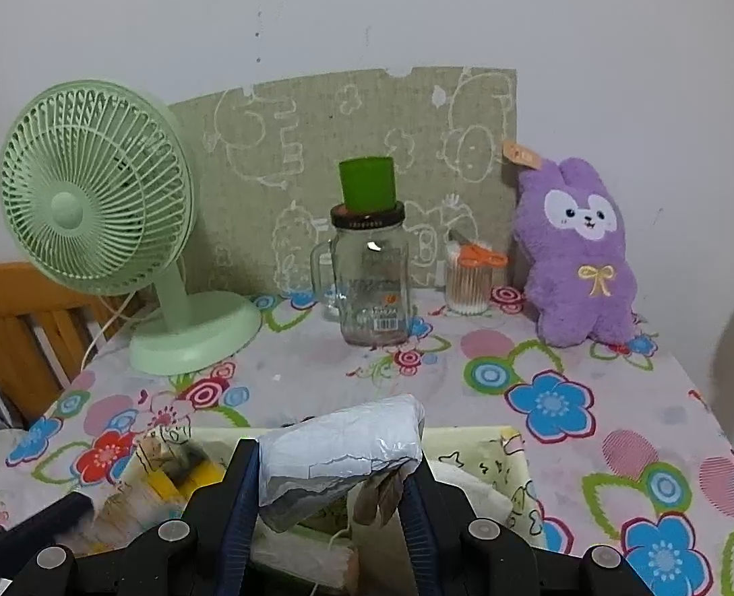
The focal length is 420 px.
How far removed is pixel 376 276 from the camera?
39.3cm

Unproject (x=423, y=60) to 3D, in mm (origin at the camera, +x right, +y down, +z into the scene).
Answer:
(71, -280, 429)

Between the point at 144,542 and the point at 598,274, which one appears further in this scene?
the point at 598,274

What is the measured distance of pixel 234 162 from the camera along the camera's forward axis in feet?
1.626

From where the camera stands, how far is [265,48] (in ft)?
1.400

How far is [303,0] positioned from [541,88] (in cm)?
29.7

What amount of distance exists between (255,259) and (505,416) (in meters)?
0.386

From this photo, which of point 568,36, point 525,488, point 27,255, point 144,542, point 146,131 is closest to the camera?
point 144,542

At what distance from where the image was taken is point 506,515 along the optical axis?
15.2cm

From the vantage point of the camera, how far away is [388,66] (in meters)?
0.435

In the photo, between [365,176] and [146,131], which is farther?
[365,176]

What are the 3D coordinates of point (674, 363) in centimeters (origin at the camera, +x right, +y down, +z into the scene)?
(33.9, 5.9, 36.0)

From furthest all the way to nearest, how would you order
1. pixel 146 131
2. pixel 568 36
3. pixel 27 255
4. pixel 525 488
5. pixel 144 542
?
pixel 568 36
pixel 27 255
pixel 146 131
pixel 525 488
pixel 144 542

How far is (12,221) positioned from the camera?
0.301m

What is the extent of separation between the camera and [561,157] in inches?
18.30

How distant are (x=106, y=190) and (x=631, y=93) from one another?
597mm

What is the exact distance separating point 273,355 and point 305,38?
374mm

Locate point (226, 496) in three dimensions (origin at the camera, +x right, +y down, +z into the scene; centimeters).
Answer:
(-3.2, 4.5, 8.3)

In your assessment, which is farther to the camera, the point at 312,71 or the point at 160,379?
the point at 312,71

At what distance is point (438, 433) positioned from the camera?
18.6 centimetres

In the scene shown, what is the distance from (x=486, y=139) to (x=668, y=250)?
0.323m

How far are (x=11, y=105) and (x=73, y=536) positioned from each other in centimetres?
68.8

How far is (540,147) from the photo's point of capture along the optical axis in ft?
1.519
